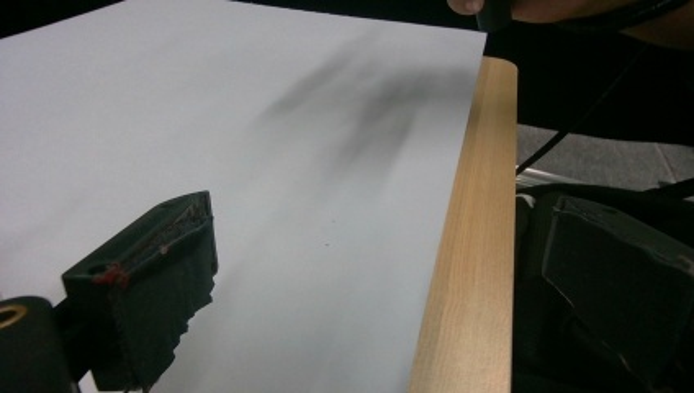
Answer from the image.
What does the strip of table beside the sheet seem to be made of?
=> Wood or wood-look laminate
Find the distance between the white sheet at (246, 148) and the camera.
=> 25.1cm
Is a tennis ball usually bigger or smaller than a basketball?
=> A tennis ball is much smaller than a basketball.
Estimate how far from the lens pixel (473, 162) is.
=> 27.8cm
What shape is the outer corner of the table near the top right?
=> The table's corner is rounded.
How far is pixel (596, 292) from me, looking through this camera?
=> 7.7cm
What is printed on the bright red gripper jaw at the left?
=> The gripper jaw at the left is dark, nearly black, rather than bright red, and no printing can be seen on it.
